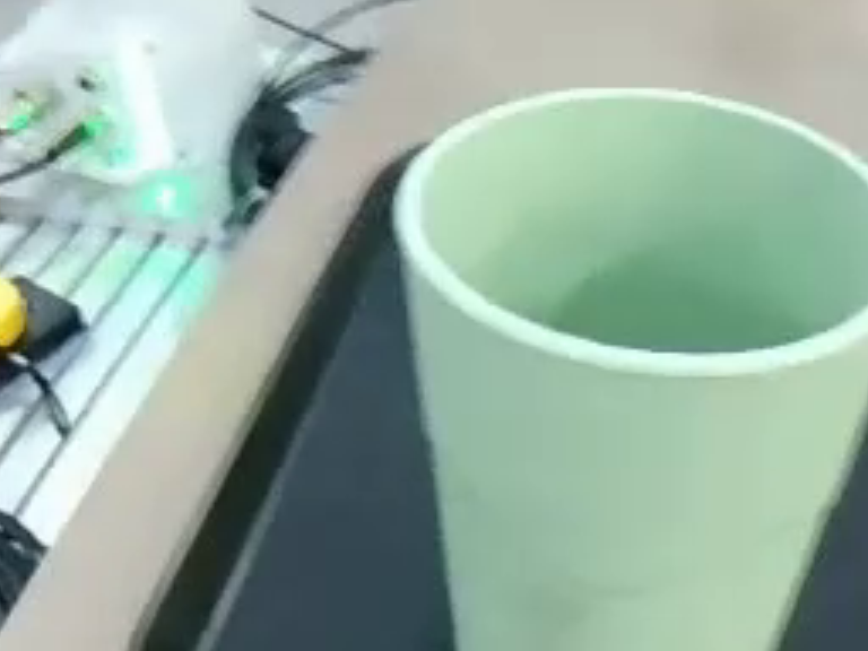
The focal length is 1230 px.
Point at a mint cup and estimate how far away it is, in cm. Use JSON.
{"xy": [659, 279], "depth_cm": 25.2}
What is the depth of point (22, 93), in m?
0.74
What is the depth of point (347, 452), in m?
0.39
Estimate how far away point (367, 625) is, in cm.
33.8
